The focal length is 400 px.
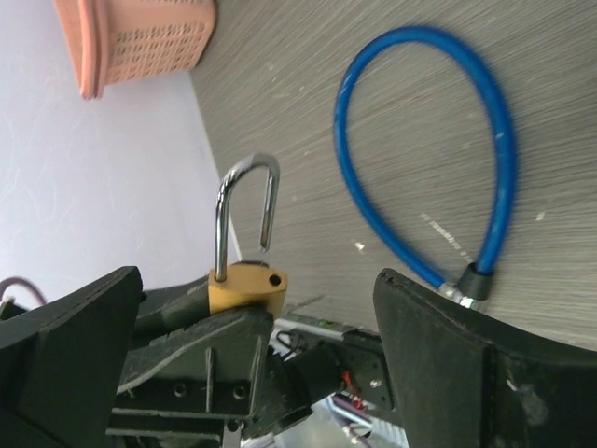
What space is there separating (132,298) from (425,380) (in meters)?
0.097

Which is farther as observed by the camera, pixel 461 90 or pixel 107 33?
pixel 107 33

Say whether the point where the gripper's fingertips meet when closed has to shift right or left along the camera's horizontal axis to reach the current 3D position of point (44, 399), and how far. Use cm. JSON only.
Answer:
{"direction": "left", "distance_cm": 3.7}

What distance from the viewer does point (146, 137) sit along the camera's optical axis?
726mm

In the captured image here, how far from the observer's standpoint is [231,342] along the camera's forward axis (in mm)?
167

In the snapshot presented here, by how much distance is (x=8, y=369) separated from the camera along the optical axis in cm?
6.8

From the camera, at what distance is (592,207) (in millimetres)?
262

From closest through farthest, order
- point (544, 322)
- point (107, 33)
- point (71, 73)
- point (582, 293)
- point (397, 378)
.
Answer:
1. point (397, 378)
2. point (582, 293)
3. point (544, 322)
4. point (107, 33)
5. point (71, 73)

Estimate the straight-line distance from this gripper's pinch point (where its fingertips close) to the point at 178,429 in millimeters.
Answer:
111

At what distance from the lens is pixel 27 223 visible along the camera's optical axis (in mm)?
612

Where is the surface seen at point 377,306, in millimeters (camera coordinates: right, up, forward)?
(28, -30, 148)

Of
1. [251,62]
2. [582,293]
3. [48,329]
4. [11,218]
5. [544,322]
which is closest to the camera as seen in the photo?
[48,329]

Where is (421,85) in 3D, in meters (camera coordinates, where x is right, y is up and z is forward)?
(0.098, 0.111, 0.335)

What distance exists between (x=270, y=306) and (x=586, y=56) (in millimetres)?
234

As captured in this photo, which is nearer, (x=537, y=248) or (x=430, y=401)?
(x=430, y=401)

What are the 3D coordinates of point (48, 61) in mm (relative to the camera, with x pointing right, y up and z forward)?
(-423, 277, 647)

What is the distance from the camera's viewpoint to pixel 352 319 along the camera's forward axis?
0.493 meters

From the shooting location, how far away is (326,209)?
47.9cm

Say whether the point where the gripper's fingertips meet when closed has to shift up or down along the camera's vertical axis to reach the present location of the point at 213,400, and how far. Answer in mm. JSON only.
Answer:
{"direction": "down", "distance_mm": 66}

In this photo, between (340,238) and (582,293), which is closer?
(582,293)

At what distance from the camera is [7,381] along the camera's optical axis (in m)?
0.068

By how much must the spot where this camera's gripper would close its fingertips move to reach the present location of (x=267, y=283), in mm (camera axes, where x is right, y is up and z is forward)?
(5, -3, 5)

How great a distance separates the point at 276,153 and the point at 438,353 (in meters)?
0.456

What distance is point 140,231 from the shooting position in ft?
2.319

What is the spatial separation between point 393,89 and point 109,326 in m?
0.315

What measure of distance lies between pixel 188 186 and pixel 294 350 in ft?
1.204

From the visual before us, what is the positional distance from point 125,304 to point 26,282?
0.609 m
